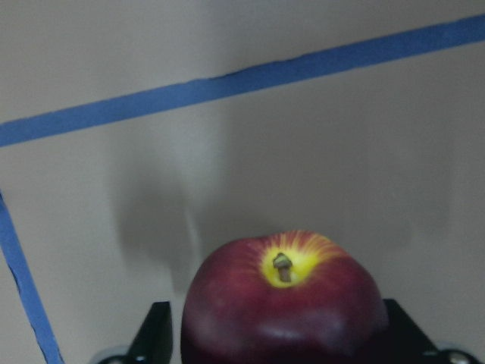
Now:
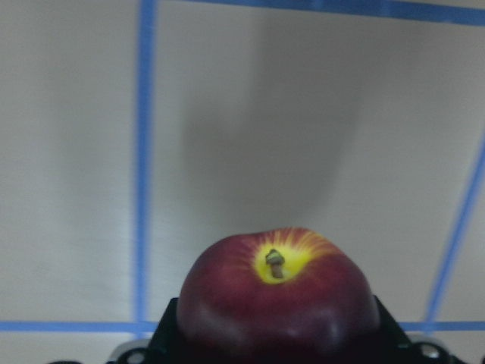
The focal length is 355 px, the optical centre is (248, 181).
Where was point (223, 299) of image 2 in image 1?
moved
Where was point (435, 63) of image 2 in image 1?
out of view
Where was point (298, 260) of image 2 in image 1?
moved
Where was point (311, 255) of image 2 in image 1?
moved
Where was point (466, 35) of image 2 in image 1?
out of view
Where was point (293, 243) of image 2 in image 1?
moved
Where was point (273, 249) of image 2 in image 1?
moved
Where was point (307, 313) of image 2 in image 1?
moved
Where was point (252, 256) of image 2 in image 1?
moved
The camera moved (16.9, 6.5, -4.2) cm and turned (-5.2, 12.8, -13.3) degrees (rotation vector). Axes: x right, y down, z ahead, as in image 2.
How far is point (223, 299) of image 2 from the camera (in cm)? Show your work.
Match in image 1: it moved, so can't triangulate
Estimated depth ≈ 12.7 cm
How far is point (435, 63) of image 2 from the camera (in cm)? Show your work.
Match in image 1: out of view, so can't triangulate
Estimated depth ≈ 23.7 cm
